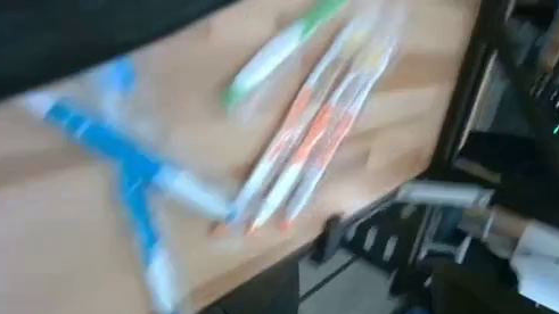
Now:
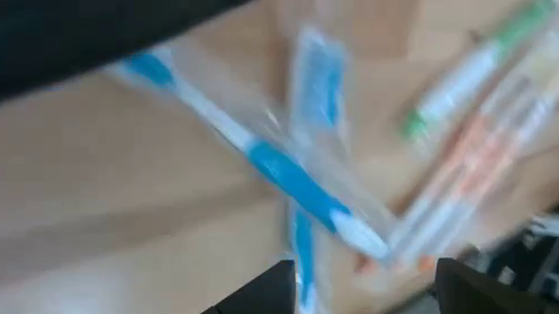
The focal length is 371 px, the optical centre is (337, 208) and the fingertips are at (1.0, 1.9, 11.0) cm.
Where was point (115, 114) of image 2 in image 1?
out of view
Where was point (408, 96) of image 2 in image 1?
[225, 72]
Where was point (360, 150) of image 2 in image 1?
[181, 122]
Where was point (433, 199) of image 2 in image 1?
[274, 167]
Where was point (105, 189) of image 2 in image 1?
out of view
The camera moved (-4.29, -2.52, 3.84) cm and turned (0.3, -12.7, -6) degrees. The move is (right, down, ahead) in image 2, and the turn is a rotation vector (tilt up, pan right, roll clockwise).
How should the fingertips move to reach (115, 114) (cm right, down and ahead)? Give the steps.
Same point in image 1: out of view, so can't triangulate
Depth ~ 9.6 cm
Right of the camera = (x - centre x) * depth / focal length = (115 - 337) * 9.6 / 371 = -5.7 cm
Down from the camera = (y - centre y) * depth / focal length = (114 - 208) * 9.6 / 371 = -2.4 cm
From the fingertips = (right, down, depth) - fingertips = (-5.7, -2.4, 9.6) - (1.0, 1.9, 11.0) = (-6.7, -4.3, -1.4) cm
Between the fingers? no
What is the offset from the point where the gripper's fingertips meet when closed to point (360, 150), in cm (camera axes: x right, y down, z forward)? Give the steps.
Same point in image 1: (181, 122)
Lens distortion: small
Corrected for the turn = (181, 122) rotated by (-0.3, 12.7, 6) degrees = (280, 119)
Parallax in x = 280 - 360 = -80 px
Pixels from centre = 280 - 337 = -57 px
Depth = (focal length * move right - pixels from centre * move ahead) / parallax = (371 * (-4.29) - (-57) * 3.84) / (-80) = (-1591.59 - (-218.88)) / (-80) = -1372.71 / (-80) = 17.2 cm
Right of the camera = (x - centre x) * depth / focal length = (360 - 337) * 17.2 / 371 = 1.1 cm
Down from the camera = (y - centre y) * depth / focal length = (150 - 208) * 17.2 / 371 = -2.7 cm
From the fingertips = (right, down, depth) - fingertips = (1.1, -2.7, 17.2) - (1.0, 1.9, 11.0) = (0.1, -4.6, 6.2) cm
Between the fingers? no
